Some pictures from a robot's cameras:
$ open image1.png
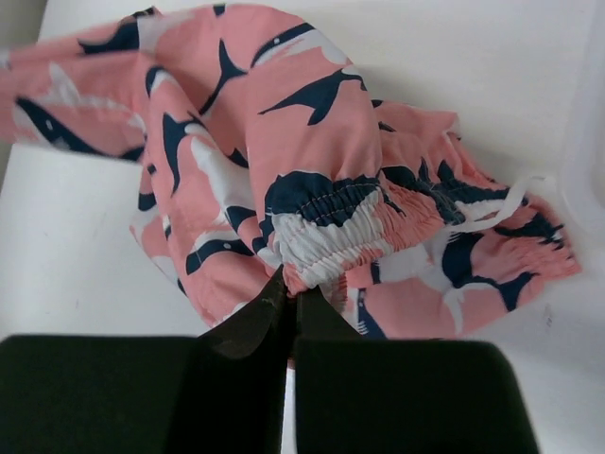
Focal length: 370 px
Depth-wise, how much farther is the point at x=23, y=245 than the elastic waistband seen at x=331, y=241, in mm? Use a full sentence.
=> The additional distance from the camera to the point at x=23, y=245, beyond the elastic waistband seen at x=331, y=241, is 501 mm.
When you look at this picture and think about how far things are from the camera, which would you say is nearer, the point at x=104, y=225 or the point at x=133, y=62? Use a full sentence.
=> Of the point at x=104, y=225 and the point at x=133, y=62, the one in front from the camera's view is the point at x=133, y=62.
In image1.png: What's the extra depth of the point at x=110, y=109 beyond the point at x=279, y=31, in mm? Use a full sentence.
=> Depth-wise, the point at x=110, y=109 exceeds the point at x=279, y=31 by 62 mm.
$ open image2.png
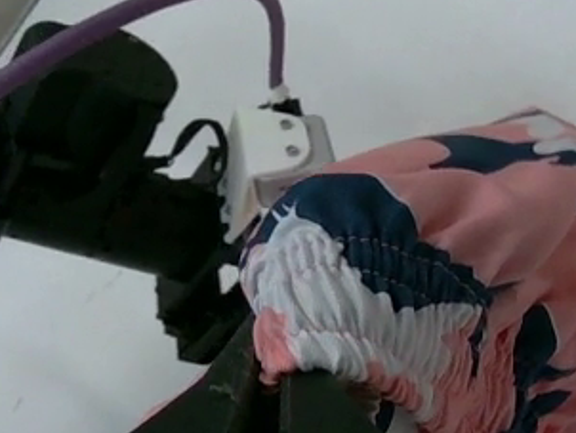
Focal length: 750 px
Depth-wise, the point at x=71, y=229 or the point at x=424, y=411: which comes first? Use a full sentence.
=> Depth-wise, of the point at x=71, y=229 and the point at x=424, y=411, the nearer is the point at x=424, y=411.
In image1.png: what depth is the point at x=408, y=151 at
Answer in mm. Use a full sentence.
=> From the lens, the point at x=408, y=151 is about 255 mm away.
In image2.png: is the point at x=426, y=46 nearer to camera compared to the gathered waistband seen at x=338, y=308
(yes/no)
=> No.
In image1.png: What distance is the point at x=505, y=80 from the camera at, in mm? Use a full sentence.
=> The range from the camera to the point at x=505, y=80 is 313 mm.
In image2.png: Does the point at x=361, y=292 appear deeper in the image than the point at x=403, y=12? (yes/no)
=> No.
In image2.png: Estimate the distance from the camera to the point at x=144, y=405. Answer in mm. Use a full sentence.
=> The point at x=144, y=405 lies at roughly 578 mm from the camera.
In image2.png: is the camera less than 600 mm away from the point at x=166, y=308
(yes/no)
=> Yes.
